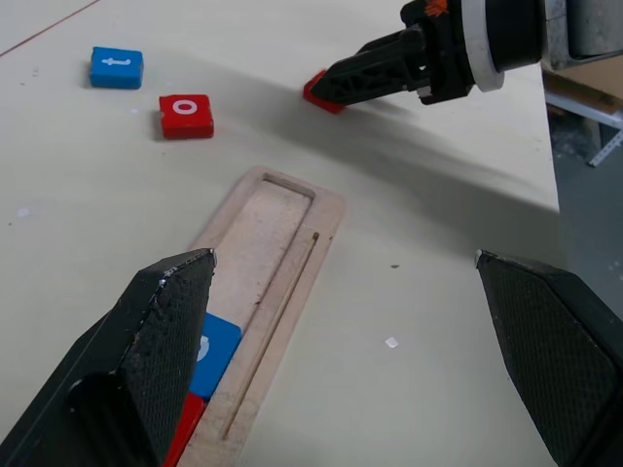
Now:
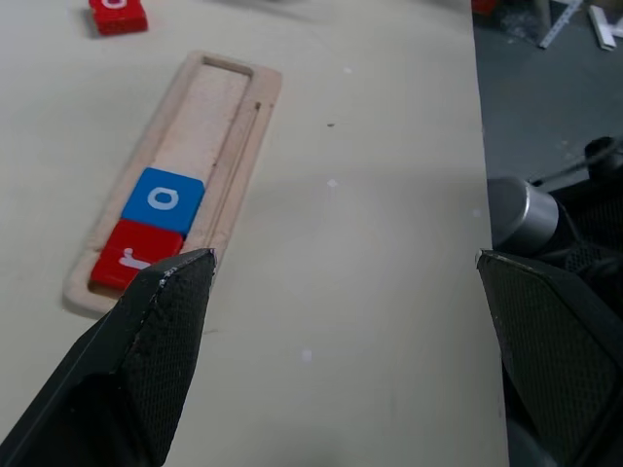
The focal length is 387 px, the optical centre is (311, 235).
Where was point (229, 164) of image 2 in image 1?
[274, 306]
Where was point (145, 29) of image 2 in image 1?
[209, 137]
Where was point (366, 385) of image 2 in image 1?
out of view
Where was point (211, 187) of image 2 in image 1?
[250, 333]
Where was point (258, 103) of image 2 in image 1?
[316, 233]
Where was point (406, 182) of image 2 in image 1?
[479, 351]
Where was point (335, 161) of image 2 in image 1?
[397, 313]
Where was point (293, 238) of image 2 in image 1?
[338, 415]
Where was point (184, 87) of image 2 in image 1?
[238, 204]
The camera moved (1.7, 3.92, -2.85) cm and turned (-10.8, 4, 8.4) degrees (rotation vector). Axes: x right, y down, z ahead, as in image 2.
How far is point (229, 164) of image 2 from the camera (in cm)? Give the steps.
Same point in image 1: (274, 306)
Lens distortion: small
Without the rotation = (274, 306) rotated by (10.8, -4, -8.4) degrees = (253, 239)
Shift in y = 239 - 164 = 75 px
Pixels from centre = 239 - 235 = 4 px
Depth = (focal length × move down - pixels from centre × move ahead) / shift = (387 × 3.92 - 4 × (-2.85)) / 75 = (1517.04 - (-11.4)) / 75 = 1528.44 / 75 = 20.4 cm
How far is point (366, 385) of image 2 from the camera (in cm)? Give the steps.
Same point in image 1: out of view, so can't triangulate
Depth ≈ 16.7 cm
